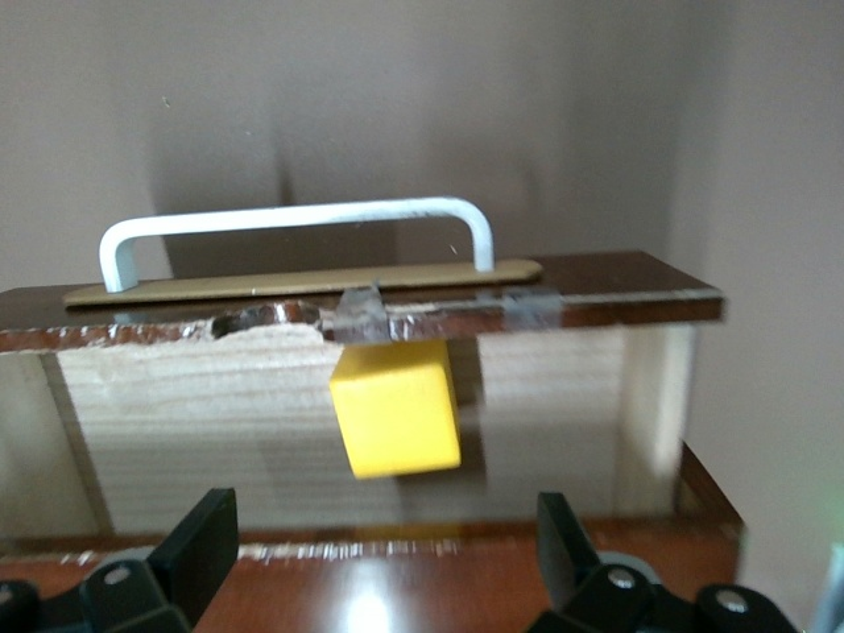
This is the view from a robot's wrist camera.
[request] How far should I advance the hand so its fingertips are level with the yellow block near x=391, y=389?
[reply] ~0.051 m
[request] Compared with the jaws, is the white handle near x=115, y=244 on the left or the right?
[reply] Left
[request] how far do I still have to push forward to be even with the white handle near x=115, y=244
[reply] ~0.063 m
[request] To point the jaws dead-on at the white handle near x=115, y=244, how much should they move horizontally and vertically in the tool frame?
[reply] Left: 0.120 m; up: 0.085 m
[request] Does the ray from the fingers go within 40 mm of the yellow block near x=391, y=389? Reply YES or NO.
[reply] YES
